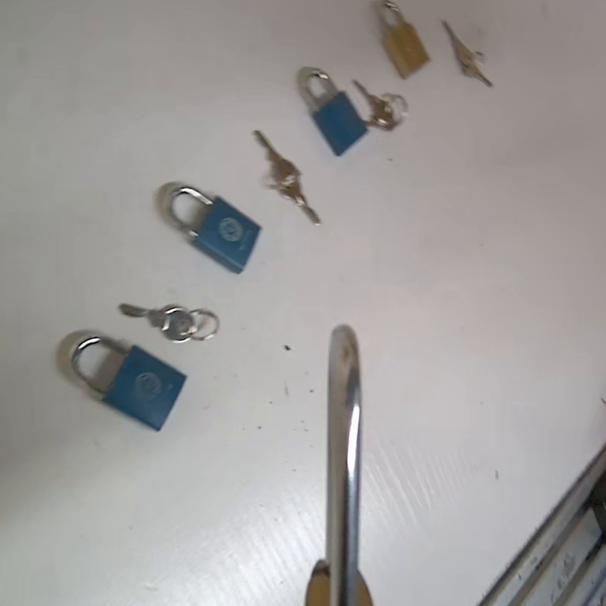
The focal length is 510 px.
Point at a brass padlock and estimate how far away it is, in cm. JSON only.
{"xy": [407, 52], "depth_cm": 31.1}
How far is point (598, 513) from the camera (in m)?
0.372
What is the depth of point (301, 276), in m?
0.257
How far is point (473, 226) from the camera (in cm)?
33.8
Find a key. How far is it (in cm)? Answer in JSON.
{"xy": [281, 169], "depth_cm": 25.7}
